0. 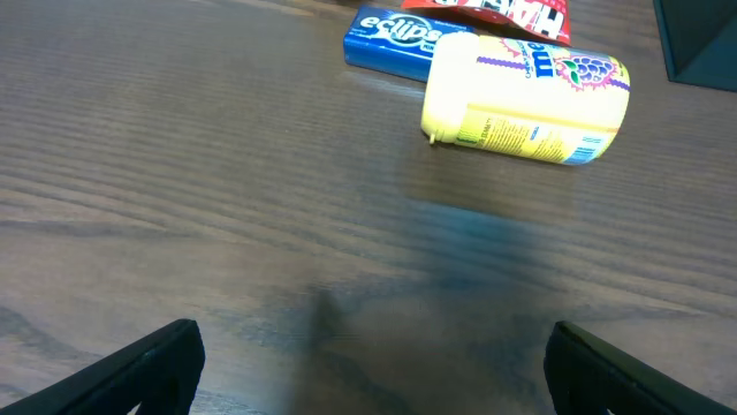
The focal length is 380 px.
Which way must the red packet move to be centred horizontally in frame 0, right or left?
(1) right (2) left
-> 2
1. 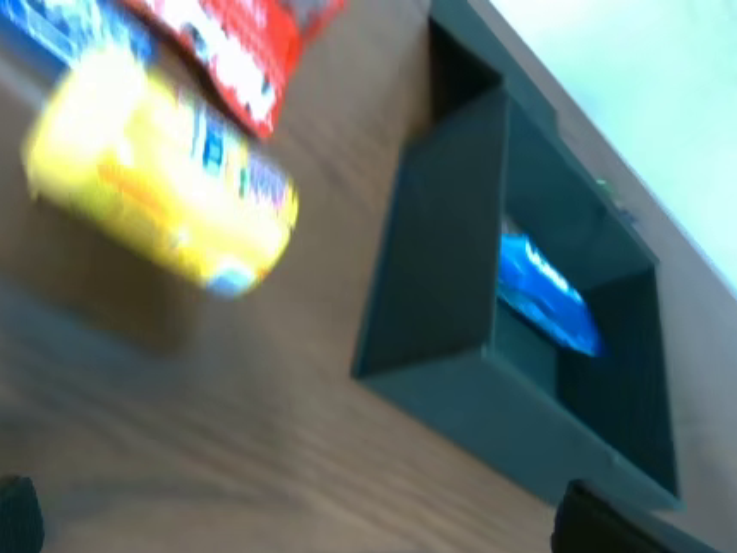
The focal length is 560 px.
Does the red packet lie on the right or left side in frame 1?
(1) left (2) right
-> 1
